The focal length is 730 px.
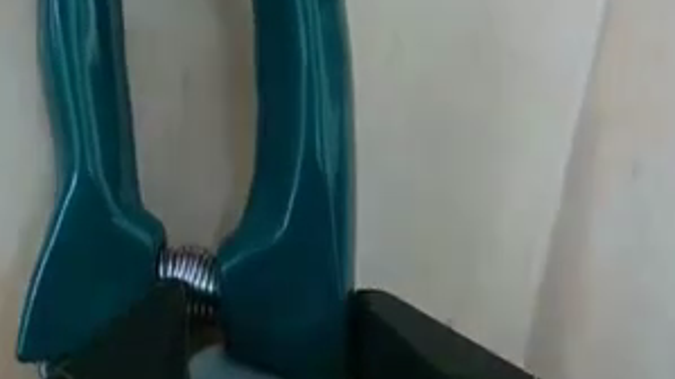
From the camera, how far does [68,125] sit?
0.317 feet

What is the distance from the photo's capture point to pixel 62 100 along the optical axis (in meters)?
0.097

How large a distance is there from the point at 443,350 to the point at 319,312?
1.8cm

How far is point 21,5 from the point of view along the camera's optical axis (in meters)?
0.112

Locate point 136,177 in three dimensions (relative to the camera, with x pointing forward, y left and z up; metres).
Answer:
(0.101, 0.028, 0.002)

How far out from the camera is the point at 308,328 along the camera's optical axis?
0.096m

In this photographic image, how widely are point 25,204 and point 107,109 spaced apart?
0.079 feet

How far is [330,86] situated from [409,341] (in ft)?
0.113

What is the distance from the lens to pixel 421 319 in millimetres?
96

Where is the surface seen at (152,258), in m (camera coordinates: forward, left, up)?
(0.097, 0.025, -0.009)

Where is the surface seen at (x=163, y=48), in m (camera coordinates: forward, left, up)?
(0.117, 0.029, 0.023)

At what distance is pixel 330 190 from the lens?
0.098m

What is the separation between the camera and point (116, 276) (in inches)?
3.79

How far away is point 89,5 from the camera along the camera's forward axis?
0.098 meters

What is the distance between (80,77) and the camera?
97mm

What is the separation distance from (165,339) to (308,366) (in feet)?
0.069
